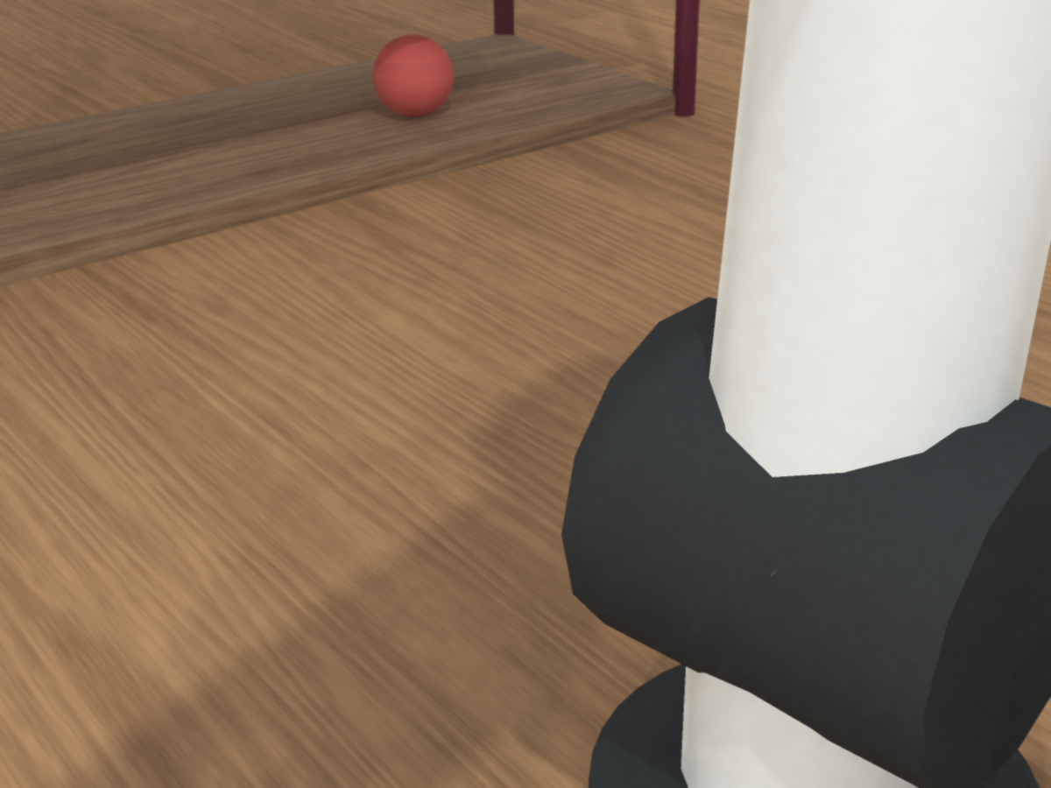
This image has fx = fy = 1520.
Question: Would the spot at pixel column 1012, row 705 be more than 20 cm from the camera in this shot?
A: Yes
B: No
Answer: A: Yes

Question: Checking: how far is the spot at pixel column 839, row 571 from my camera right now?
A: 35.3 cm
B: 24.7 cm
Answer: A: 35.3 cm

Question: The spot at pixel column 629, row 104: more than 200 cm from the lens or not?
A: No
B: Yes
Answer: A: No

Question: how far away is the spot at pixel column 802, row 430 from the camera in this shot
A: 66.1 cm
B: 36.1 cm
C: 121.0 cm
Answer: B: 36.1 cm

